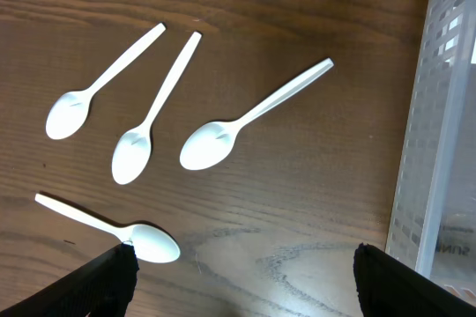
If a hand at the photo's centre reaches for the white handle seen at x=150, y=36, does it go right or left?
left
For the quickest grab of the white handle, should the gripper parked at the left or right edge of the picture be used?
left
